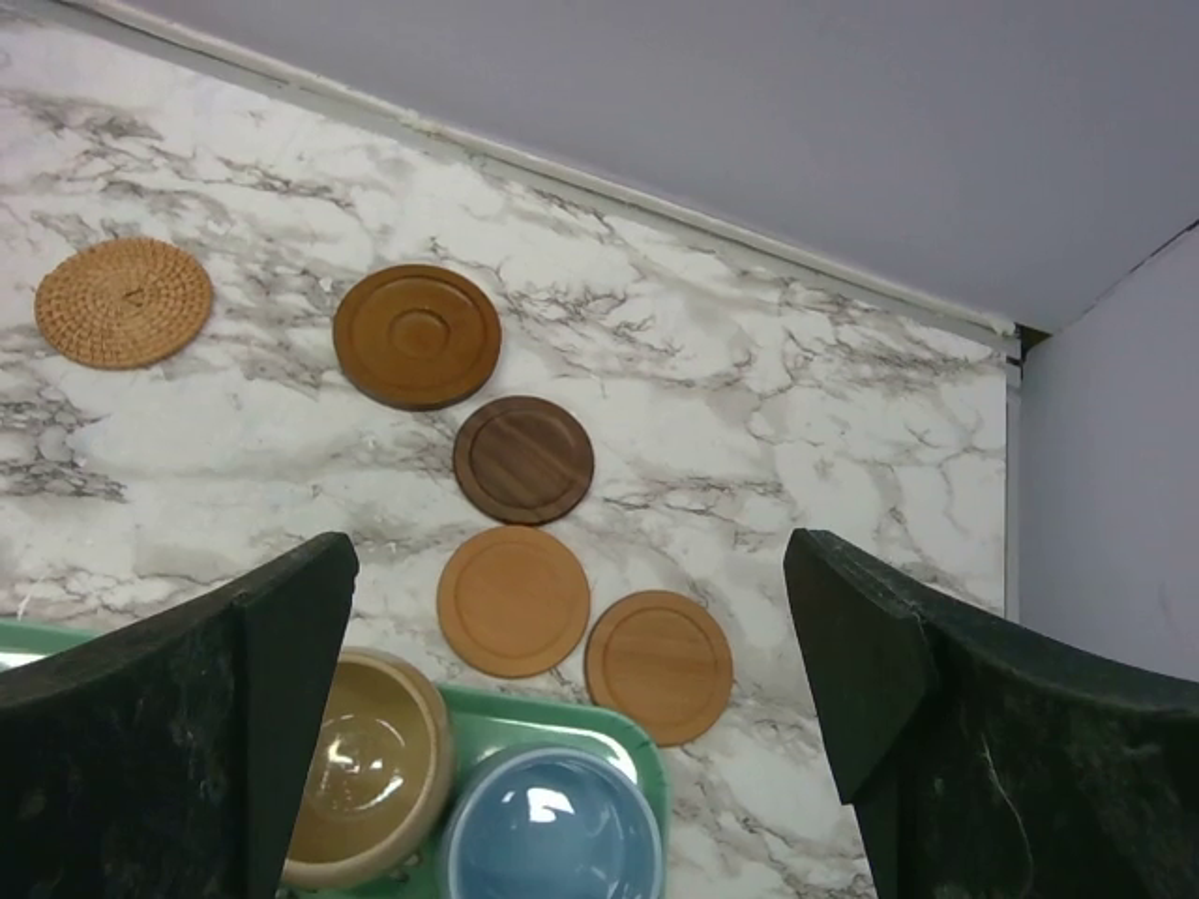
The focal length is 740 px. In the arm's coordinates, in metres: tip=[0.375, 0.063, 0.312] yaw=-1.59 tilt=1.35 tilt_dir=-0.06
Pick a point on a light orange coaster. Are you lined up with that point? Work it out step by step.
Light orange coaster: at (660, 656)
Where the gripper would land if lowered vertically: (484, 721)
Offset right in the image ≈ 0.101 m
Offset up in the image ≈ 0.038 m
Image right, in the arm's axes = (cos(yaw), sin(yaw)) = (cos(-1.59), sin(-1.59)) = (-0.019, -1.000)
Image up, in the arm's axes = (-sin(yaw), cos(yaw)) = (1.000, -0.019)
Move = offset right * image right + offset up * image up = 0.101 * (-0.019, -1.000) + 0.038 * (1.000, -0.019) = (0.036, -0.102) m
New position = tip + move = (0.375, 0.063) + (0.036, -0.102) = (0.411, -0.039) m
Length of the move = sqrt(0.036^2 + (-0.102)^2) = 0.108 m
Lined up (within 0.02 m)? 0.108 >= 0.02, so no
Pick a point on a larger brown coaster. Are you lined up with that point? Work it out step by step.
Larger brown coaster: at (414, 326)
Where the gripper would land if lowered vertically: (484, 721)
Offset right in the image ≈ -0.062 m
Offset up in the image ≈ 0.249 m
Image right, in the arm's axes = (cos(yaw), sin(yaw)) = (cos(-1.59), sin(-1.59)) = (-0.019, -1.000)
Image up, in the arm's axes = (-sin(yaw), cos(yaw)) = (1.000, -0.019)
Move = offset right * image right + offset up * image up = -0.062 * (-0.019, -1.000) + 0.249 * (1.000, -0.019) = (0.250, 0.057) m
New position = tip + move = (0.375, 0.063) + (0.250, 0.057) = (0.625, 0.120) m
Length of the move = sqrt(0.250^2 + 0.057^2) = 0.256 m
Lined up (within 0.02 m)? 0.256 >= 0.02, so no
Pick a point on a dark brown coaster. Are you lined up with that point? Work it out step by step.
Dark brown coaster: at (521, 450)
Where the gripper would land if lowered vertically: (484, 721)
Offset right in the image ≈ 0.014 m
Offset up in the image ≈ 0.164 m
Image right, in the arm's axes = (cos(yaw), sin(yaw)) = (cos(-1.59), sin(-1.59)) = (-0.019, -1.000)
Image up, in the arm's axes = (-sin(yaw), cos(yaw)) = (1.000, -0.019)
Move = offset right * image right + offset up * image up = 0.014 * (-0.019, -1.000) + 0.164 * (1.000, -0.019) = (0.164, -0.017) m
New position = tip + move = (0.375, 0.063) + (0.164, -0.017) = (0.539, 0.046) m
Length of the move = sqrt(0.164^2 + (-0.017)^2) = 0.165 m
Lined up (within 0.02 m)? 0.165 >= 0.02, so no
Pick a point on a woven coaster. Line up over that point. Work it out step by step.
Woven coaster: at (126, 300)
Where the gripper would land if lowered vertically: (484, 721)
Offset right in the image ≈ -0.242 m
Offset up in the image ≈ 0.246 m
Image right, in the arm's axes = (cos(yaw), sin(yaw)) = (cos(-1.59), sin(-1.59)) = (-0.019, -1.000)
Image up, in the arm's axes = (-sin(yaw), cos(yaw)) = (1.000, -0.019)
Move = offset right * image right + offset up * image up = -0.242 * (-0.019, -1.000) + 0.246 * (1.000, -0.019) = (0.251, 0.237) m
New position = tip + move = (0.375, 0.063) + (0.251, 0.237) = (0.626, 0.300) m
Length of the move = sqrt(0.251^2 + 0.237^2) = 0.345 m
Lined up already (within 0.02 m)? 0.345 >= 0.02, so no
